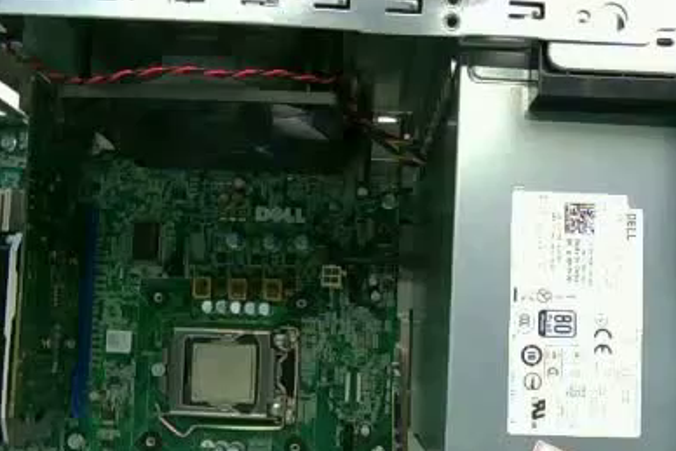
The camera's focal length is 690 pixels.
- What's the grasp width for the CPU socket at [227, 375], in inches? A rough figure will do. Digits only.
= 2
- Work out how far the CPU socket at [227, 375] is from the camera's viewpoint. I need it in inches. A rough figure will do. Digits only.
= 14
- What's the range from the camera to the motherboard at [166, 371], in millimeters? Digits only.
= 356
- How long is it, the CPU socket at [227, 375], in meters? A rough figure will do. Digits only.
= 0.07
